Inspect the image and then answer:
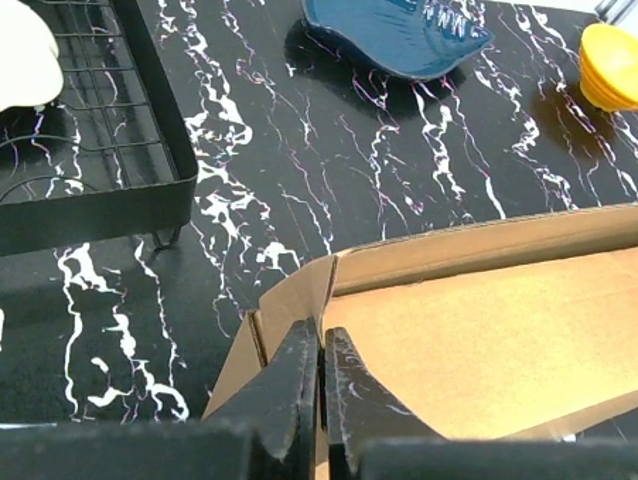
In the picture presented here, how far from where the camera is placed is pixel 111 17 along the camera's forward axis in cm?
47.5

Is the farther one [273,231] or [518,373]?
[273,231]

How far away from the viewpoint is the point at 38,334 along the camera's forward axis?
323 mm

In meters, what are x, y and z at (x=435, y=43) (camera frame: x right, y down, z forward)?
(0.122, -0.206, 0.588)

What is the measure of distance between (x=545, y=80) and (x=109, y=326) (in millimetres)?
553

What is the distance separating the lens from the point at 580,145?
600 mm

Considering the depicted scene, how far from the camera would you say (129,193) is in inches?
12.12

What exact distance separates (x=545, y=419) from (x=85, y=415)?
247 millimetres

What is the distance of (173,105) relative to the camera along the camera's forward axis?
1.166 ft

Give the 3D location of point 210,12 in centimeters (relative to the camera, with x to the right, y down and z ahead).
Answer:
(-10.0, -20.8, 51.8)

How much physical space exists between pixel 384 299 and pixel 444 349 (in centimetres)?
2.6

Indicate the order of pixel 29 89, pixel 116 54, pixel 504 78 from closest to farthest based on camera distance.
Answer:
pixel 29 89, pixel 116 54, pixel 504 78

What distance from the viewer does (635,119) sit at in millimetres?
667

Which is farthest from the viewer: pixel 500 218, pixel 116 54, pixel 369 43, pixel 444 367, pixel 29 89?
pixel 369 43

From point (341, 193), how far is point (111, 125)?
183 millimetres

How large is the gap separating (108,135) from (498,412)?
0.345 meters

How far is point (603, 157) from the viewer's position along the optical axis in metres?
0.601

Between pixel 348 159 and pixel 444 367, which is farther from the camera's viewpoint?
pixel 348 159

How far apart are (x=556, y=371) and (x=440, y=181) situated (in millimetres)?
326

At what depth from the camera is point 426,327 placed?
0.601 ft

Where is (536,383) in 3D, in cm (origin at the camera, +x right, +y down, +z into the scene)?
(7.4, 4.9, 18.3)

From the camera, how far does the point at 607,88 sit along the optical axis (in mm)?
606

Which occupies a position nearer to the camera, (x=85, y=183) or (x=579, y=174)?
(x=85, y=183)
